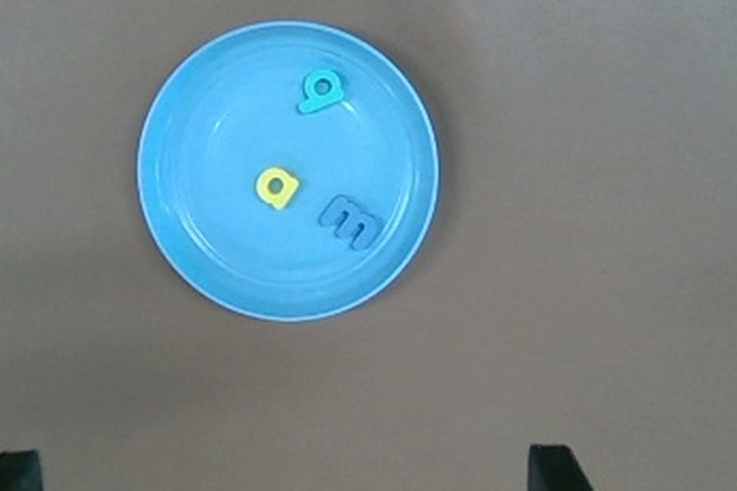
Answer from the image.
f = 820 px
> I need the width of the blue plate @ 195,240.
19.9 cm.
